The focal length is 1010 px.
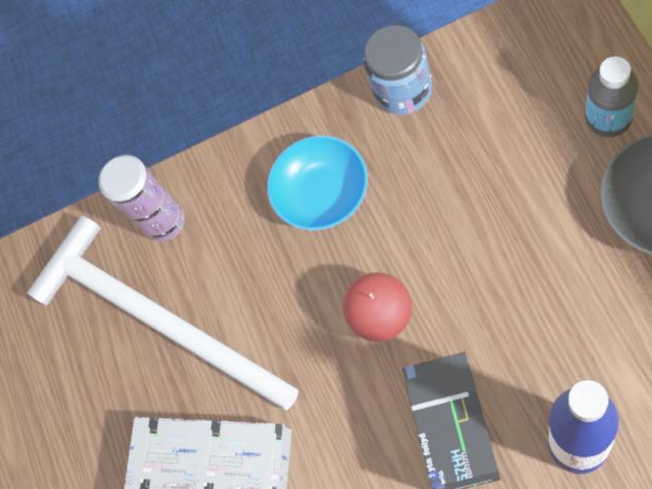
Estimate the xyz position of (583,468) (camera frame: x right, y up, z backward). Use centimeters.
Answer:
(24.7, -21.4, -96.1)

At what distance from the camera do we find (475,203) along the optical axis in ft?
3.689

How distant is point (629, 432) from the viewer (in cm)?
100.8

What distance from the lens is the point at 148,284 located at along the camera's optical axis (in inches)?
46.08

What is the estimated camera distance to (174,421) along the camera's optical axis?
1071mm

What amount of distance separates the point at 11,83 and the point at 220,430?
4.673 feet

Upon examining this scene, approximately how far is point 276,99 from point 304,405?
1.110 meters

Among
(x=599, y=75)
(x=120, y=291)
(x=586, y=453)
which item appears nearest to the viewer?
(x=586, y=453)

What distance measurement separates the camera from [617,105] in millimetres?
1050

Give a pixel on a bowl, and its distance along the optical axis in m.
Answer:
[317, 182], 1.167 m

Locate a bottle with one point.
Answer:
(611,98)

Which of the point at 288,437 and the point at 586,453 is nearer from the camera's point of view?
the point at 586,453

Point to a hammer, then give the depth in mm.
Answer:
(152,314), 1129 mm

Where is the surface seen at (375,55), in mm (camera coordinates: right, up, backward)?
(54, 208, -1105)

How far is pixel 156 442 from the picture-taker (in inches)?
42.00

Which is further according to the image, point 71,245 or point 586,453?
point 71,245

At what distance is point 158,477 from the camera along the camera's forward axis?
1053 millimetres

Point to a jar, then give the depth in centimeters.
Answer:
(397, 69), 109.3 centimeters

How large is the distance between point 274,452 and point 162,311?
0.213 meters

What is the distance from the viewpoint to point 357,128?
1.185 metres

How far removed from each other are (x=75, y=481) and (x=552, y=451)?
0.515m
